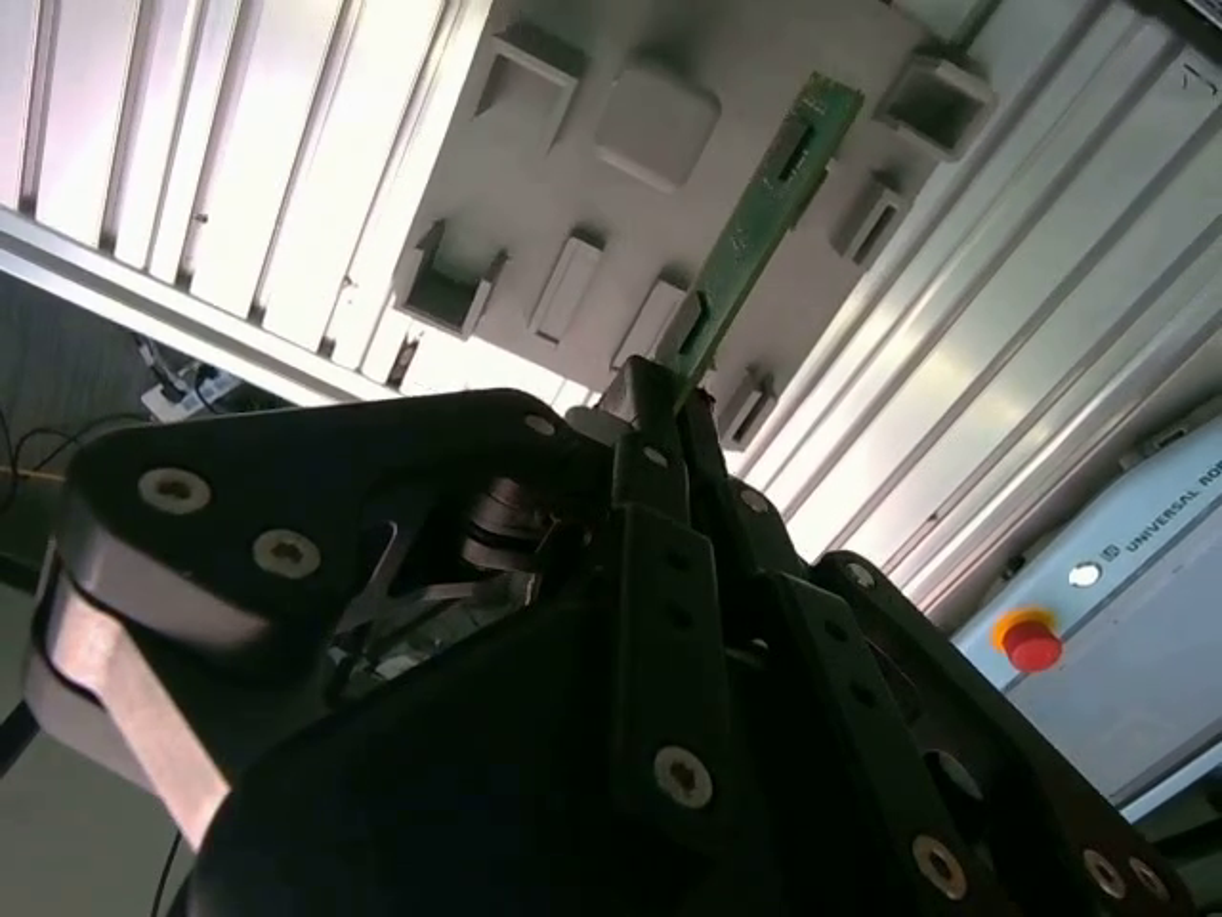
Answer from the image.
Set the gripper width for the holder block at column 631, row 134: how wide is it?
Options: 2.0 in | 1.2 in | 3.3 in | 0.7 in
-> 1.2 in
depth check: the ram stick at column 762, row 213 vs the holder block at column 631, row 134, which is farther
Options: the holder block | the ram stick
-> the holder block
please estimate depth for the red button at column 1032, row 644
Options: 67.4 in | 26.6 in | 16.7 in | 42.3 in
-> 16.7 in
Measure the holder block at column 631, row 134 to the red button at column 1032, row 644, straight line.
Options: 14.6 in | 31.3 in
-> 14.6 in
